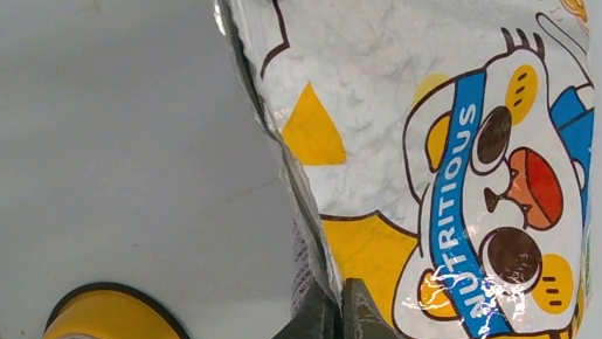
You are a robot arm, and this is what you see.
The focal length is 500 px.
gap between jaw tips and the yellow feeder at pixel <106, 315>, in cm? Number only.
42
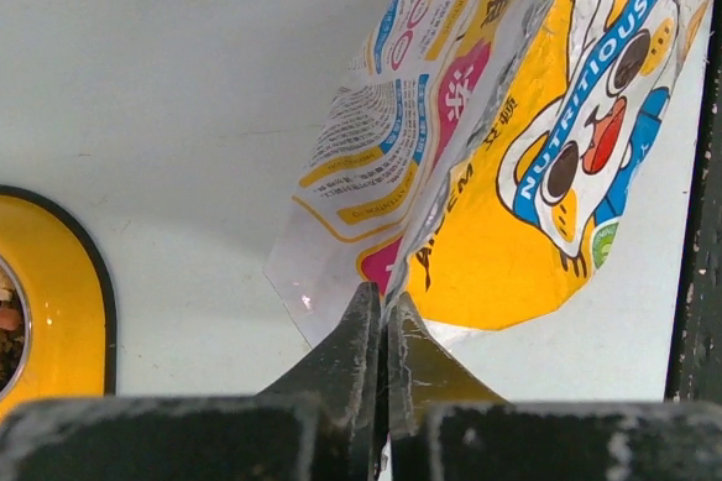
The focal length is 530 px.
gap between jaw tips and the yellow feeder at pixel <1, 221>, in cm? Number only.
39
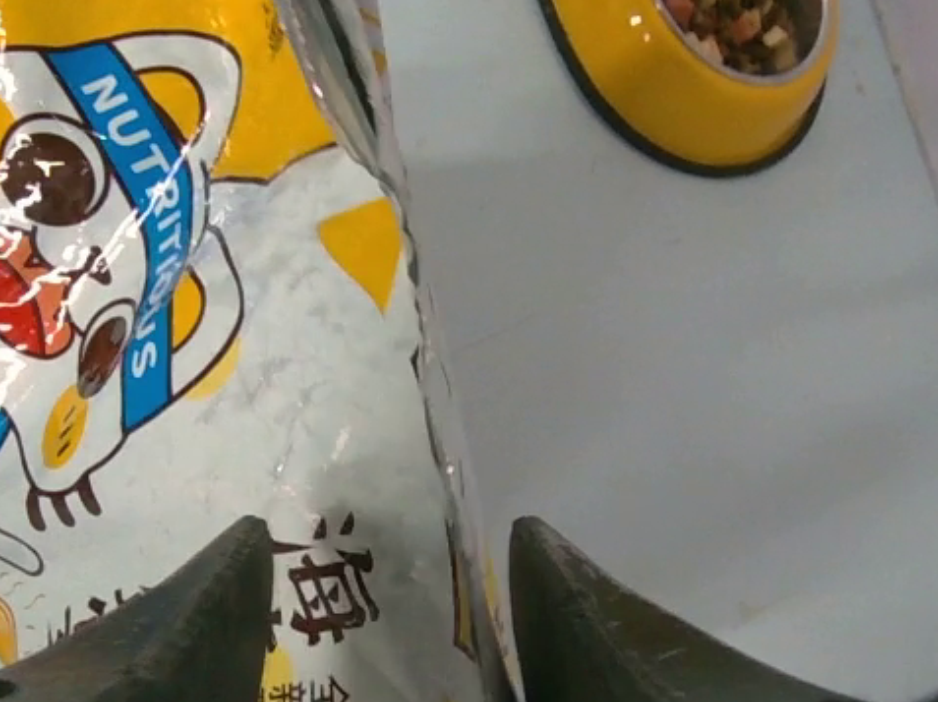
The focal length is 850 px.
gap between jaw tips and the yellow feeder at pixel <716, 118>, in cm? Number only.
44
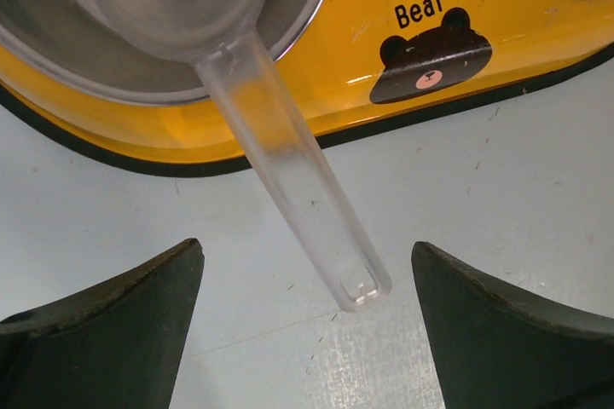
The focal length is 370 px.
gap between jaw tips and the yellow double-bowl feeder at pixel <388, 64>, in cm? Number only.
8
